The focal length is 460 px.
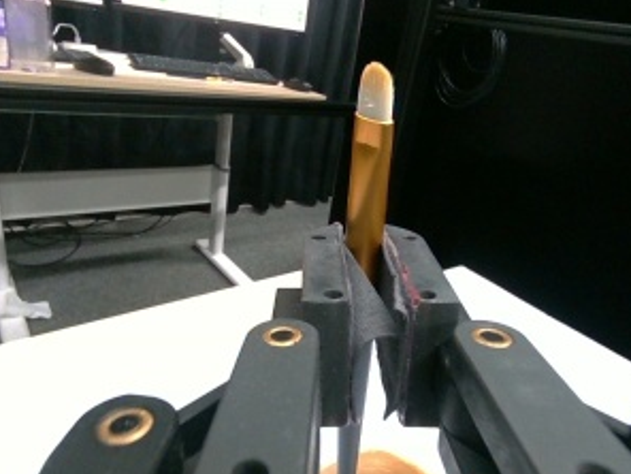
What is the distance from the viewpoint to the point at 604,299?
1102mm

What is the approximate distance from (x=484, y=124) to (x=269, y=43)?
1067 mm

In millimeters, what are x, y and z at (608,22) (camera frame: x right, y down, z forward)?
(658, -481, 1039)

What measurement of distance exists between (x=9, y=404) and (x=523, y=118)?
4.170ft

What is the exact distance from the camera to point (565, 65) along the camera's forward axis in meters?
1.13

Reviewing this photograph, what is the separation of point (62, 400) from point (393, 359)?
0.995 feet

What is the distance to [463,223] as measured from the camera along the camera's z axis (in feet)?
4.67

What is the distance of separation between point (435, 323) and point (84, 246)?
2.00 metres

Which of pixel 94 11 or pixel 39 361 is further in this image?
pixel 94 11

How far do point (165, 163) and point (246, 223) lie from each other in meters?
0.67

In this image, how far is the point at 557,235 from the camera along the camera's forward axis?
3.872 ft

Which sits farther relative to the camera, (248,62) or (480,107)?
(248,62)

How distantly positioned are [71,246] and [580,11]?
6.050 feet

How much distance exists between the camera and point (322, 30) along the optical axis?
2232mm

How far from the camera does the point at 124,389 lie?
1.063ft

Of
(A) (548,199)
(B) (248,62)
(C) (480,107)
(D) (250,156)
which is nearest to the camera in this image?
(A) (548,199)

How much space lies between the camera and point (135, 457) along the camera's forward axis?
5.0 centimetres

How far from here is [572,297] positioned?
1164 millimetres

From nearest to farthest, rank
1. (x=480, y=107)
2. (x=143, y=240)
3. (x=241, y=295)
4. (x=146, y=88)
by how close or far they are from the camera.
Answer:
1. (x=241, y=295)
2. (x=146, y=88)
3. (x=480, y=107)
4. (x=143, y=240)

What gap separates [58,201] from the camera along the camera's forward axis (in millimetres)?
1477

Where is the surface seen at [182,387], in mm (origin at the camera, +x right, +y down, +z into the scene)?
(-97, 110, 335)

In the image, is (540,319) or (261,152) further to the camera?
(261,152)

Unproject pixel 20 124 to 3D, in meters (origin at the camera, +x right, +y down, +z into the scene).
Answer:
(-0.862, -0.327, 1.344)
